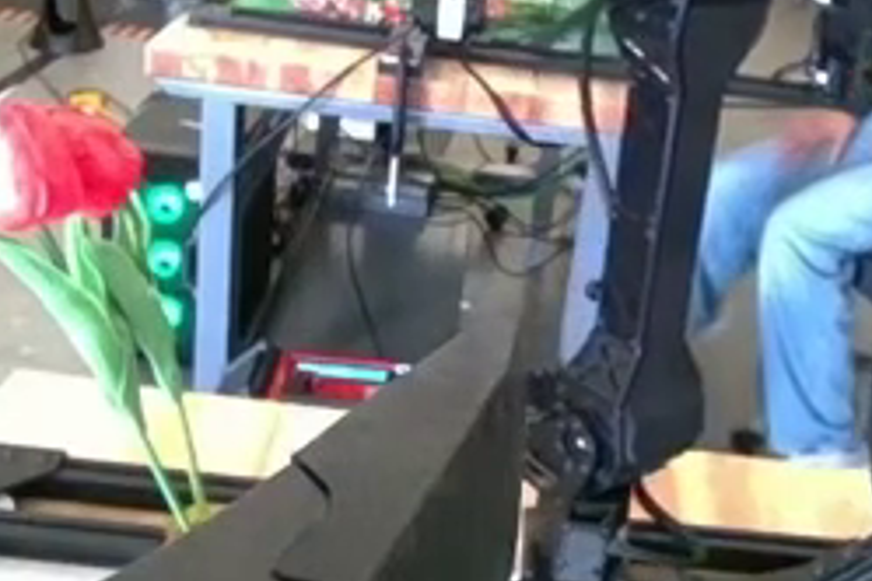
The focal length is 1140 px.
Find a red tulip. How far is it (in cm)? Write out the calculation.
Pixel: (61, 162)
Opposite edges: (46, 225), (68, 108)
Size in pixels = √((68 - 46)² + (225 - 108)²) = 119 px
Real size ≈ 4.5 cm
Depth = focal length · real size / size in pixels = 1140 · 4.5 / 119 = 43.1 cm
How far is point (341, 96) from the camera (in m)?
1.626
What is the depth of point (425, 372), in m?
0.091
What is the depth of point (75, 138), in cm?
42.5
